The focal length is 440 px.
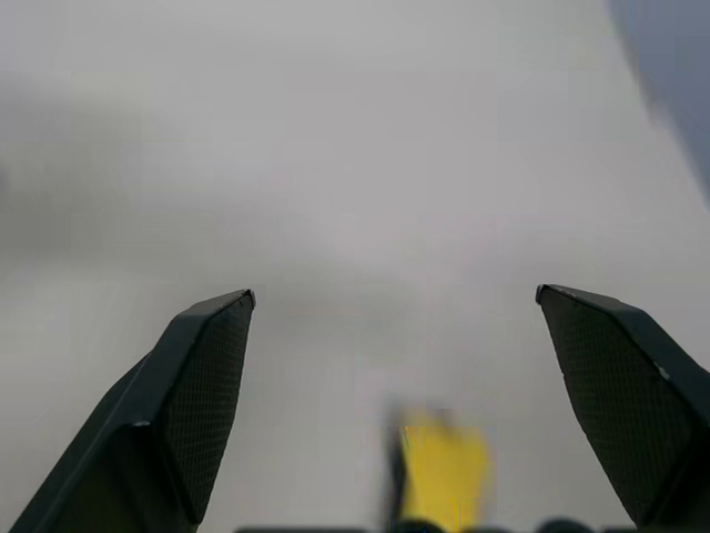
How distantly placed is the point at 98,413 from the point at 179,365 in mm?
12

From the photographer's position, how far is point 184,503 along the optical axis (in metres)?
0.07

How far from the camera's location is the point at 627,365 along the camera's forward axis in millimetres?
71

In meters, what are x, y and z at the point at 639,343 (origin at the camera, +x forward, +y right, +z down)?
(0.069, 0.046, 0.012)

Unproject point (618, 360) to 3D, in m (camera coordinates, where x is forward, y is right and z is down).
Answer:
(0.073, 0.045, 0.016)

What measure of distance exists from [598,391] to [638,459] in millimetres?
13

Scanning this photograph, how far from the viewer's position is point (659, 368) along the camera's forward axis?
0.211 ft

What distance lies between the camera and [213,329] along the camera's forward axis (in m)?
0.08

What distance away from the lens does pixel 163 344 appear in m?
0.07

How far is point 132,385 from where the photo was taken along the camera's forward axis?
0.208 feet

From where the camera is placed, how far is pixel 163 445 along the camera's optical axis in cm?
6.0

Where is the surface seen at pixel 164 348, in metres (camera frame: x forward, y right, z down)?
(0.069, -0.029, 0.013)

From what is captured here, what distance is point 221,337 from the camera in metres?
0.08

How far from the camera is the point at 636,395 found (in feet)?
0.22

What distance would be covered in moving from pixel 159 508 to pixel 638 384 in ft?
0.25

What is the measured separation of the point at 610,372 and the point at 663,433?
1.3 centimetres
